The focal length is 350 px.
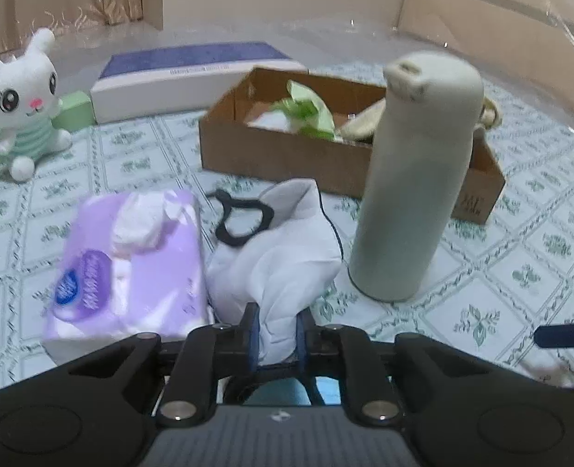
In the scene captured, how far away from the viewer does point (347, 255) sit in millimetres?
302

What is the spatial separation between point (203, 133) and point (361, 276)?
0.219 meters

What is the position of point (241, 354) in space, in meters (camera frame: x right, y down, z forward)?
(-0.013, 0.035, 0.094)

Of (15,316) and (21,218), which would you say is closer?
(15,316)

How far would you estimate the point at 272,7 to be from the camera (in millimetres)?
1209

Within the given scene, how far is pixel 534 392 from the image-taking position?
56 millimetres

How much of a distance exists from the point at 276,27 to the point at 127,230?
122.8cm

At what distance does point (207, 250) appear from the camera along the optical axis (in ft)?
0.954

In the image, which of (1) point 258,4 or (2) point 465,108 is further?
(1) point 258,4

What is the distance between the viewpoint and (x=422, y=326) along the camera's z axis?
0.806ft

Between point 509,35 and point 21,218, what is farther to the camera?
point 509,35

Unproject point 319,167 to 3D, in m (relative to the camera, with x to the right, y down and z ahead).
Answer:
(0.034, -0.067, 0.347)

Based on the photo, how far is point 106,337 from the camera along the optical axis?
0.153 meters

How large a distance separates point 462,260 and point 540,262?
0.371 feet

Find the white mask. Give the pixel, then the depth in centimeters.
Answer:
(277, 258), 15.8 centimeters

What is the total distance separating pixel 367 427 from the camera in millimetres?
56

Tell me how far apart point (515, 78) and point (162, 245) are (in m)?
1.470

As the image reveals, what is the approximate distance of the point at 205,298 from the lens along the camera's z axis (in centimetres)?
18.9
